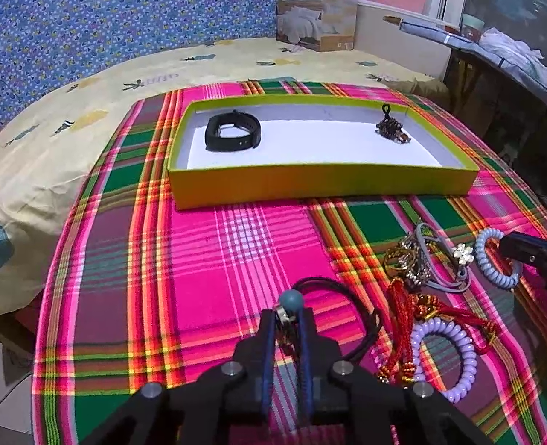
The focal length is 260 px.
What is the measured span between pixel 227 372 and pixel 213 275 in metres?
0.08

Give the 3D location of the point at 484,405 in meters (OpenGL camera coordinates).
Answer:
(0.120, -0.100, -0.084)

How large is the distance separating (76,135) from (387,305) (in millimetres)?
661

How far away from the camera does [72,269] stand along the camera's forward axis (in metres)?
0.14

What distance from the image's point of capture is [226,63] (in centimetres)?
87.6

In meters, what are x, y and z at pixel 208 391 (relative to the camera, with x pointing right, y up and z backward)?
(-0.019, -0.046, -0.060)

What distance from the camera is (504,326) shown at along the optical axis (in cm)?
11.9

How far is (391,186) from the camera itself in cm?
19.7

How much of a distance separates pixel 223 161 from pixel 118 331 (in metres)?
0.16

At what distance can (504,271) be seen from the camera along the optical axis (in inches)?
6.11

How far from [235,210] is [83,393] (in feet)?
0.50

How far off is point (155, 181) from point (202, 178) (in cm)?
6.8

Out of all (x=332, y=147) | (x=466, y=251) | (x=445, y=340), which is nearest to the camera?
(x=445, y=340)

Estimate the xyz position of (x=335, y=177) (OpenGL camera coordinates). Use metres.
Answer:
(0.044, 0.033, -0.183)

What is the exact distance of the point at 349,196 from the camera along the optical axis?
201 millimetres

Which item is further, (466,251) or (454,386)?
(466,251)

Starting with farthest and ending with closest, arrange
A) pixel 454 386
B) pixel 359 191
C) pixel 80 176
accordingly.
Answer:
1. pixel 80 176
2. pixel 359 191
3. pixel 454 386

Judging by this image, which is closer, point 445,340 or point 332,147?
point 445,340

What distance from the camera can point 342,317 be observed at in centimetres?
13.1

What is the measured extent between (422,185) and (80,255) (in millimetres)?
277

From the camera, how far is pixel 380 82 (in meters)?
0.80

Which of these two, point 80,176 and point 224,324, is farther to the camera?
point 80,176

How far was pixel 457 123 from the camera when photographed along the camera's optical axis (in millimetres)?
382
